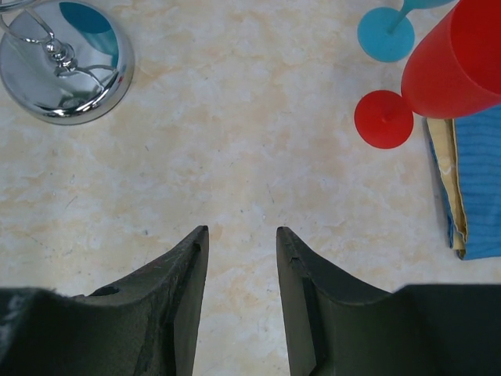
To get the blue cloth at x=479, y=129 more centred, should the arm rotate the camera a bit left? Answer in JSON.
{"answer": "no"}

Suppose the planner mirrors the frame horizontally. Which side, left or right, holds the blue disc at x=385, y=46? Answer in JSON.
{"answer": "left"}

